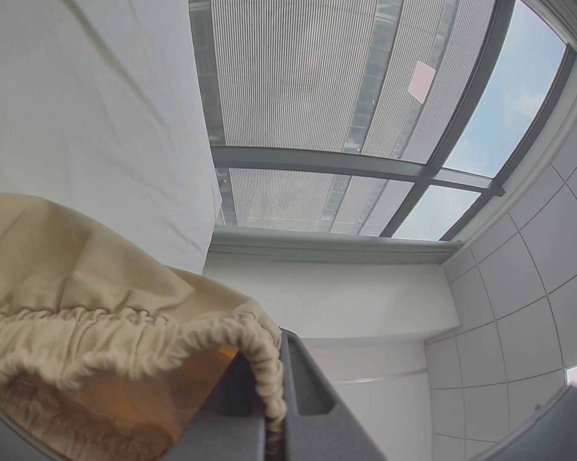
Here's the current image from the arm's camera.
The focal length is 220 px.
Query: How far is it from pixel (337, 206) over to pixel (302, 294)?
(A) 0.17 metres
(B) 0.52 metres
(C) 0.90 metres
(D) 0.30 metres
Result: C
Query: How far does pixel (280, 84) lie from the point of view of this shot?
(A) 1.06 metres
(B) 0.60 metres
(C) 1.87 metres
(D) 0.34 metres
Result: A
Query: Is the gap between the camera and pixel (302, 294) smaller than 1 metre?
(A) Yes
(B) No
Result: B
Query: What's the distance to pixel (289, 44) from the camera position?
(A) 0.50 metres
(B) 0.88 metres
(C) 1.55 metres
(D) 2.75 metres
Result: B
